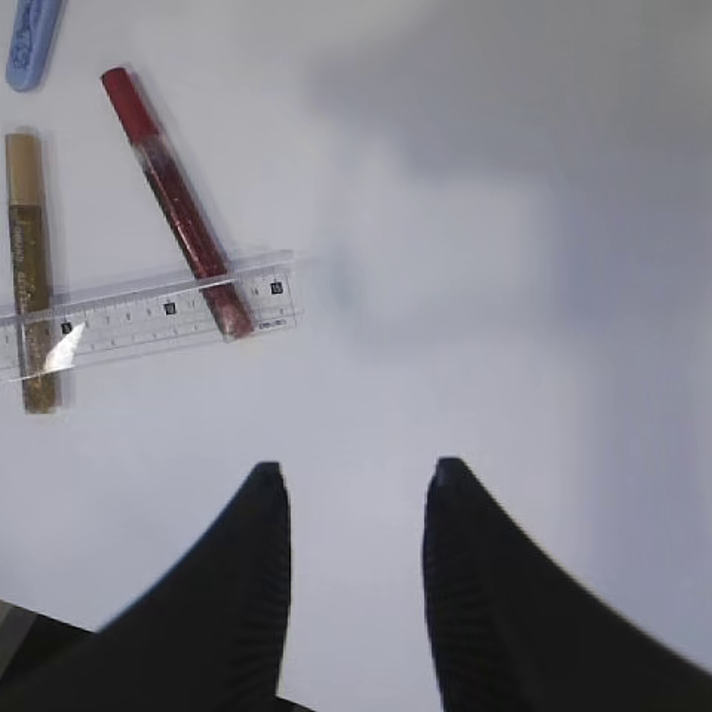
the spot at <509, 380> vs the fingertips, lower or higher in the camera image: higher
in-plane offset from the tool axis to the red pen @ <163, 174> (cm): 7.9 to the left, then 0.2 up
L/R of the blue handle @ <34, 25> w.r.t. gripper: left
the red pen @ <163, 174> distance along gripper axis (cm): 22.5
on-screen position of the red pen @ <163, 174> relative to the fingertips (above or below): above
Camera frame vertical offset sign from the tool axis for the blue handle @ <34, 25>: up
